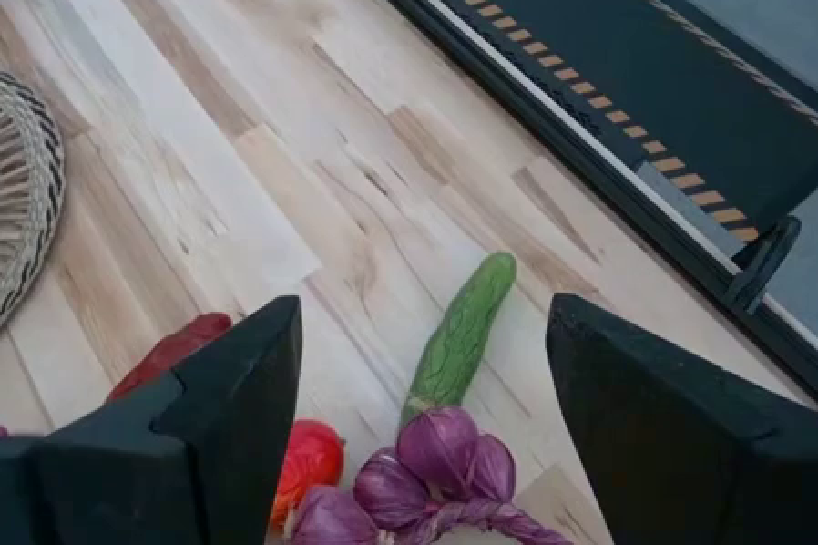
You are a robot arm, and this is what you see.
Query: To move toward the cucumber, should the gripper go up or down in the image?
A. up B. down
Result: B
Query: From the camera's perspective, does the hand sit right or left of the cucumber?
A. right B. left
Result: B
